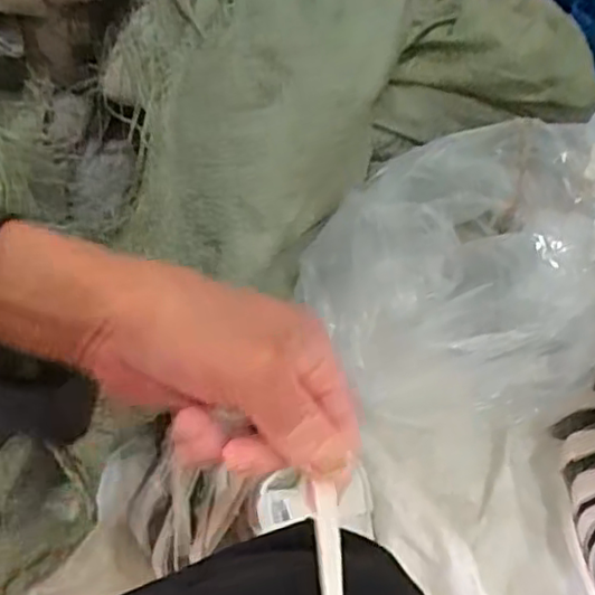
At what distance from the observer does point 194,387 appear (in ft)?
0.829

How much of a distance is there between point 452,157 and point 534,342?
290 mm

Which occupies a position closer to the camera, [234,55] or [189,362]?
[189,362]

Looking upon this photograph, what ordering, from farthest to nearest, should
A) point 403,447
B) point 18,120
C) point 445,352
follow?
point 403,447 > point 445,352 > point 18,120

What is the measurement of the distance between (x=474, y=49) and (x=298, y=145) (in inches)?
17.54

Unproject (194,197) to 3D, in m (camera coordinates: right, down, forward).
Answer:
(-0.086, -0.084, 0.608)

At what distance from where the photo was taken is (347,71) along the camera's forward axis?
60.1cm

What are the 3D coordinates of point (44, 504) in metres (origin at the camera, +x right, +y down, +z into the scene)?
(-0.217, 0.179, 0.639)

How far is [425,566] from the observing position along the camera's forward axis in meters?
0.686

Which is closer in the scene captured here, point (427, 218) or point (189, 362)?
point (189, 362)

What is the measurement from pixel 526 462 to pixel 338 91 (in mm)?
464

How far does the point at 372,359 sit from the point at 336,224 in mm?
222

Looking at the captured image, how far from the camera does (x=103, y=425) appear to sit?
0.595 m

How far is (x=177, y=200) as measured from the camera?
1.870 ft

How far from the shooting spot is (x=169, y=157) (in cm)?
55.3

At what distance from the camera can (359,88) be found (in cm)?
61.4

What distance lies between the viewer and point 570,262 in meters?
0.656

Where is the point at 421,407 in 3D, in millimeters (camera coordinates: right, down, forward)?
(125, 111, 712)

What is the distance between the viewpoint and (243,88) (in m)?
0.574

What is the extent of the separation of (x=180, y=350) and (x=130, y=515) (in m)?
0.456

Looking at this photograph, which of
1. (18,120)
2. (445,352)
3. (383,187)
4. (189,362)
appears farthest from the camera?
(383,187)

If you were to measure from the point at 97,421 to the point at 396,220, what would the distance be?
0.402m

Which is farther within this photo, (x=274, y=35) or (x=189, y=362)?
(x=274, y=35)
